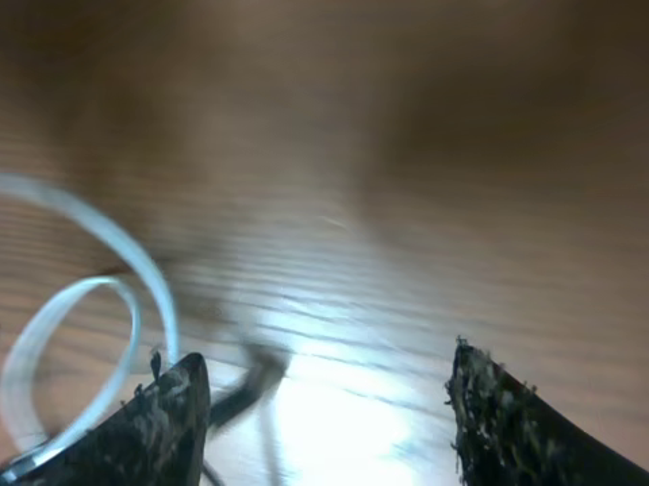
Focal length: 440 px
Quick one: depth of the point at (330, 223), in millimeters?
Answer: It's 175 mm away.
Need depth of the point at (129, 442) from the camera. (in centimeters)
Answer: About 6.8 cm.
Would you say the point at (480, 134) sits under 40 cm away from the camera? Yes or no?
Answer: Yes.
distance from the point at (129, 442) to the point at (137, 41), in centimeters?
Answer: roughly 16.8 cm
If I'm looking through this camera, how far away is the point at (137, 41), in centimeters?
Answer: I'd estimate 18.1 cm.
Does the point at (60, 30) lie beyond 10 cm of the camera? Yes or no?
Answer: Yes.
